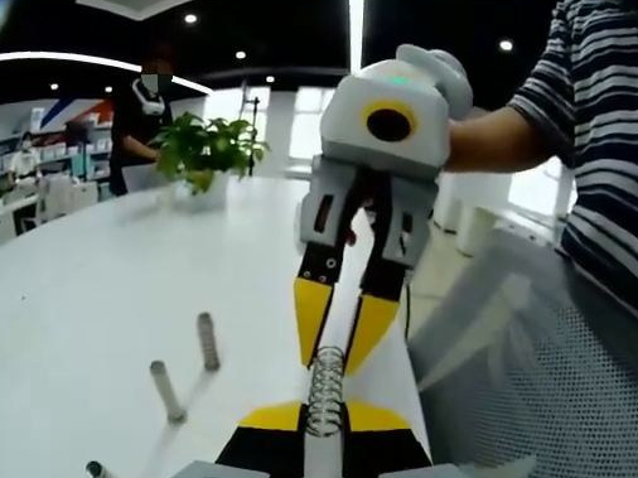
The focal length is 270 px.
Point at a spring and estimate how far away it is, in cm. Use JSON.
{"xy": [325, 400], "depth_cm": 11.0}
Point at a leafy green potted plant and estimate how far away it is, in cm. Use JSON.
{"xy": [202, 150], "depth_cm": 69.3}
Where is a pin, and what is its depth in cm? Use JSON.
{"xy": [177, 415], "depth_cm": 15.8}
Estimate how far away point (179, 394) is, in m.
0.186
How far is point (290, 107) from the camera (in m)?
3.957
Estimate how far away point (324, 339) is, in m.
0.286
